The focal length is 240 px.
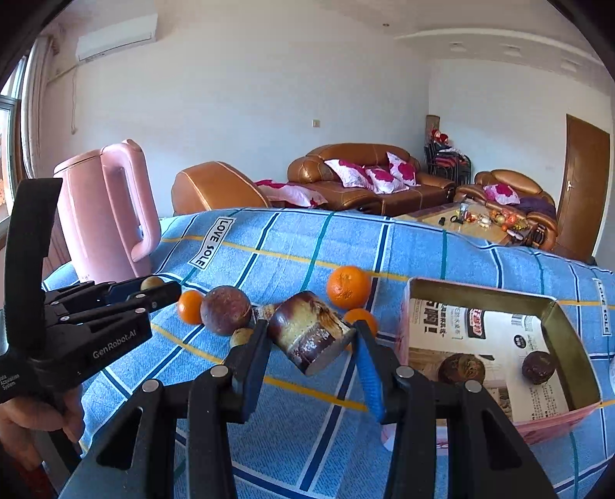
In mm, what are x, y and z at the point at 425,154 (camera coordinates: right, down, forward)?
(2006, -1668, 3482)

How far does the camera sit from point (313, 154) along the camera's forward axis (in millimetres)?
2470

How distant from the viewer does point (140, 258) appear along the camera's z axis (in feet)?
0.924

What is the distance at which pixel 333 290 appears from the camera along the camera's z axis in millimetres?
238

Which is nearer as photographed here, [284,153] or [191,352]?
[191,352]

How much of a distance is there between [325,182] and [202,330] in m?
2.171

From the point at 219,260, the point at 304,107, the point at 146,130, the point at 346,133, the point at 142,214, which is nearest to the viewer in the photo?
the point at 142,214

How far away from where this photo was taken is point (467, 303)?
0.675ft

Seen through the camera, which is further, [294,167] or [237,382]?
[294,167]

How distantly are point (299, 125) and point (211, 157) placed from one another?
40.20 inches

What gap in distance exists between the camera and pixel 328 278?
0.829ft

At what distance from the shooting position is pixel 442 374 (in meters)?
0.146

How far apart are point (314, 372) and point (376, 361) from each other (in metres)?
0.034

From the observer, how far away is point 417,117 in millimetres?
3364

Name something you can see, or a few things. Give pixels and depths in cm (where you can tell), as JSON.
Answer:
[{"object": "small tan fruit", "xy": [240, 337]}, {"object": "large orange", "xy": [348, 287], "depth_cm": 23.1}, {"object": "open pink box", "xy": [554, 318]}, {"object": "small orange", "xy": [190, 306], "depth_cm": 21.5}, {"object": "large dark brown round fruit", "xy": [226, 310], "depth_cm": 19.6}]

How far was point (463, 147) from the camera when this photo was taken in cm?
319.5

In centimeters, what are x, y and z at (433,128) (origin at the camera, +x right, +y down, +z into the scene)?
(225.4, -222.6, 346.6)

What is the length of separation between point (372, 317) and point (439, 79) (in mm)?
4897
